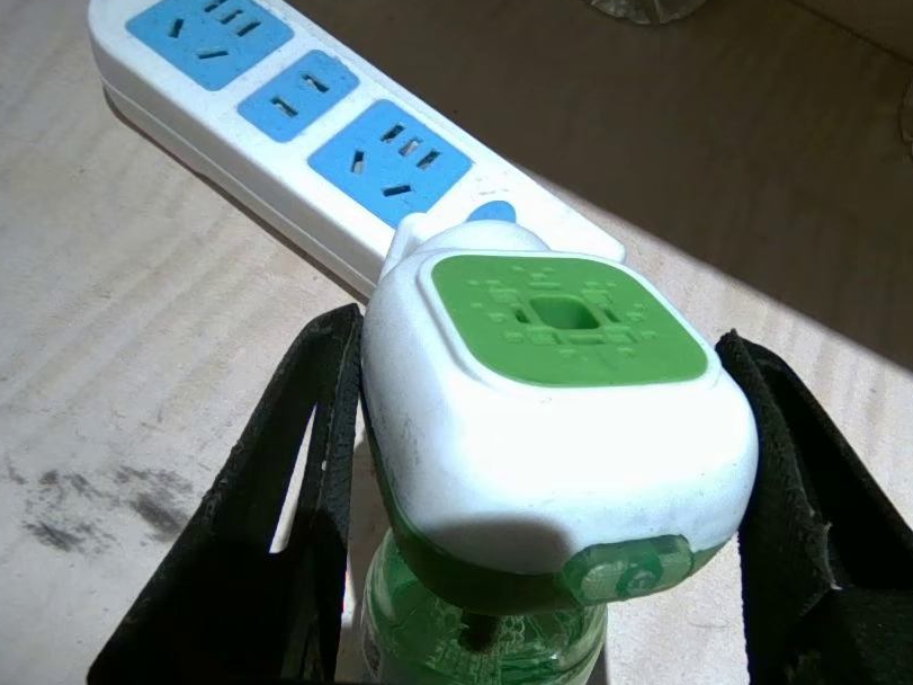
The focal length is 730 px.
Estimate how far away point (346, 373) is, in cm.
11.1
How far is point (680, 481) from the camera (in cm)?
8.9
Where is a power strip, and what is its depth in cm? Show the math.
Location: (267, 105)
Edges: (281, 233), (390, 80)
Apparent size = √((390 − 281)² + (233 − 80)²) = 188 px
Actual size ≈ 5.6 cm
Depth = focal length × actual size / apparent size = 730 × 5.6 / 188 = 21.7 cm
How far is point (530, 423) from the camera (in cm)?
8.6
